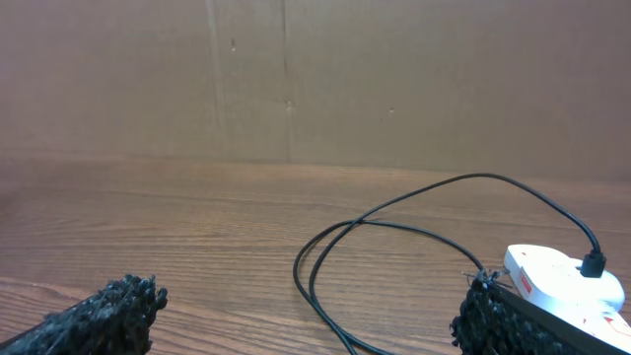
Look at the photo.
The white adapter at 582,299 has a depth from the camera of 10.1 inches.
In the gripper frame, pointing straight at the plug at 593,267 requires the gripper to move down.
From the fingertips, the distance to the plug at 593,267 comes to 11.5 inches.
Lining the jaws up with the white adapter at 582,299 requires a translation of 8.5 inches right and 4.9 inches down.
